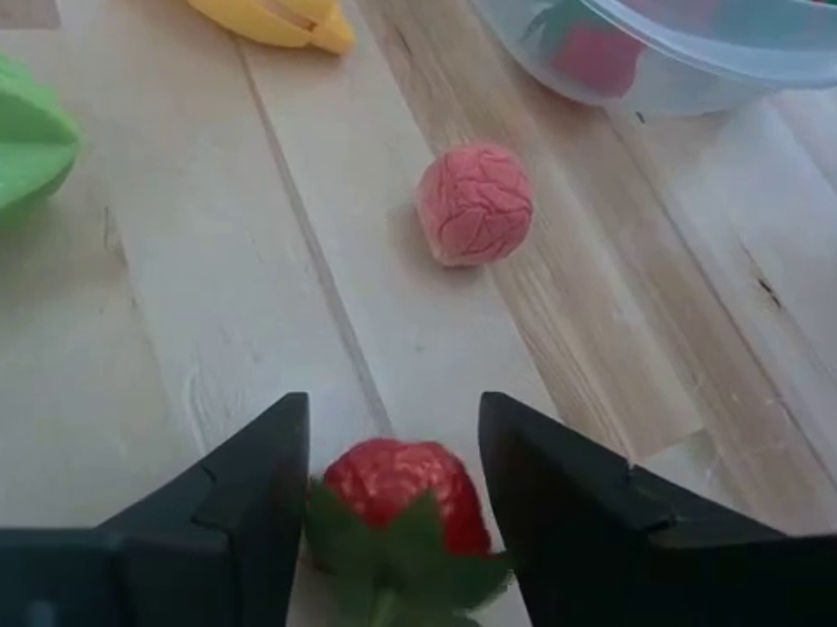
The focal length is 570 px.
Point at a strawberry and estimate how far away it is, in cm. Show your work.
Pixel: (403, 493)
Edges: (328, 573), (479, 505)
Size in the image = √((479 - 328)² + (573 - 505)²) = 166 px
Actual size ≈ 2.9 cm
Depth = focal length × actual size / size in the image = 570 × 2.9 / 166 = 10.0 cm
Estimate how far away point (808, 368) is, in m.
0.175
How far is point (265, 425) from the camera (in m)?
0.089
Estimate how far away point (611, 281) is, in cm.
16.3
